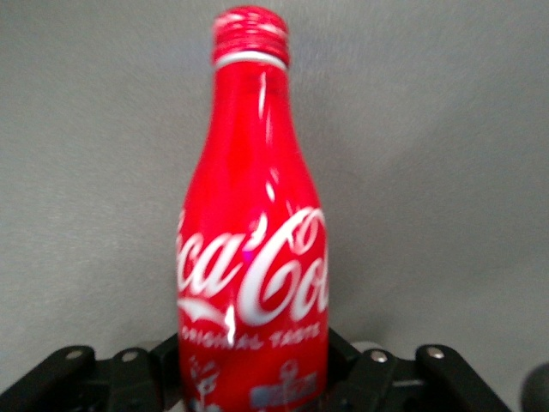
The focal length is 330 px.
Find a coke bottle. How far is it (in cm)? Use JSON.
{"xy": [252, 246], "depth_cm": 8.9}
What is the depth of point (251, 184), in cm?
9.3
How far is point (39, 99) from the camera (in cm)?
14.0
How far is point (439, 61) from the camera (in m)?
0.150
